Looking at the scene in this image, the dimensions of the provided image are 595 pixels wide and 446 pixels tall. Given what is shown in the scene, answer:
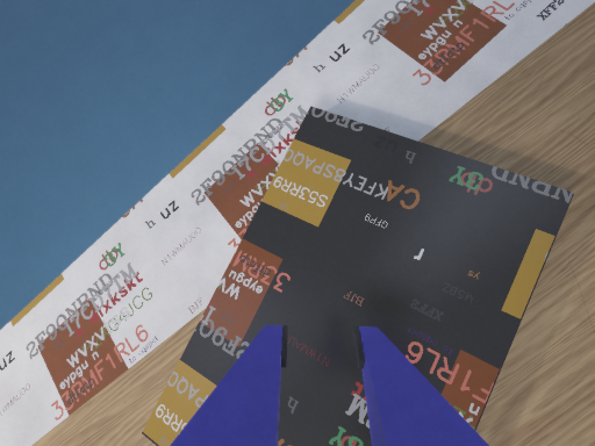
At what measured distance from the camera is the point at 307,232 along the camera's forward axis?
0.684ft

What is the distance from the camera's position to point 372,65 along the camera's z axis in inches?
9.24

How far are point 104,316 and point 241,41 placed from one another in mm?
1096

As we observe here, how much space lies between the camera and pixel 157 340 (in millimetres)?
227

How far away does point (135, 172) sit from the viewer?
3.585 ft

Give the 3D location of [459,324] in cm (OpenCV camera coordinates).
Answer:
(8.6, 5.4, 17.7)

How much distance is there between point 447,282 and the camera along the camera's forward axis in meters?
0.183

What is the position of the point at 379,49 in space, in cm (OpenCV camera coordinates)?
(5.8, -12.2, 23.6)

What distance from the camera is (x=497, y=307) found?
17.5 cm

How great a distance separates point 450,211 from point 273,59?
1.021 metres

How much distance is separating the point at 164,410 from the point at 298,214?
146 millimetres

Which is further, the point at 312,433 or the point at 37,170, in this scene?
the point at 37,170

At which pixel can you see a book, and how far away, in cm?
(377, 265), 19.4 cm

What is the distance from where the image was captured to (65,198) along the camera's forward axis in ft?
3.740

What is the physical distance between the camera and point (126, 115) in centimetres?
115.8

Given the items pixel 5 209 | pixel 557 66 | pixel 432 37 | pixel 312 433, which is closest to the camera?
pixel 312 433

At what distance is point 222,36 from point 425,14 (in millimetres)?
1077

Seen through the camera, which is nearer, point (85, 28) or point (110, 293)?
point (110, 293)
